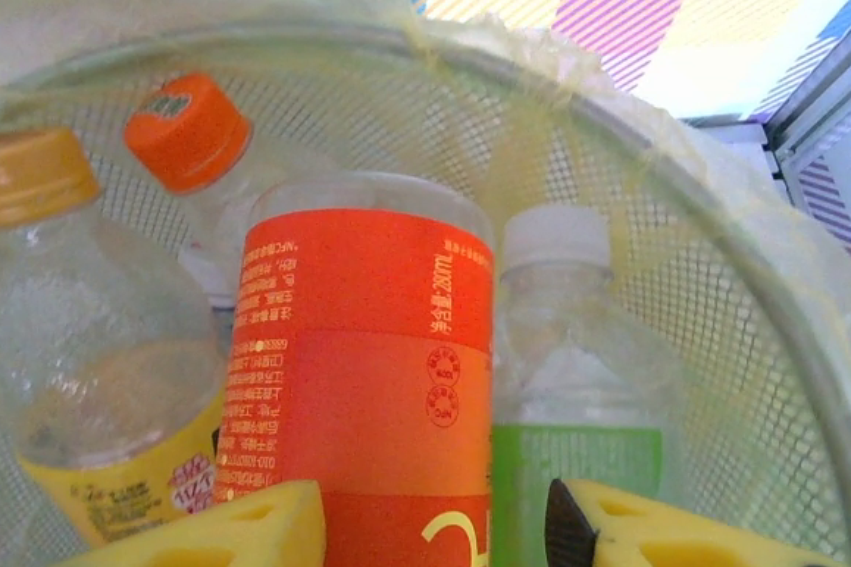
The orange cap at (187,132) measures 29 millimeters across.
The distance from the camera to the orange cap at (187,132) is 151 millimeters.
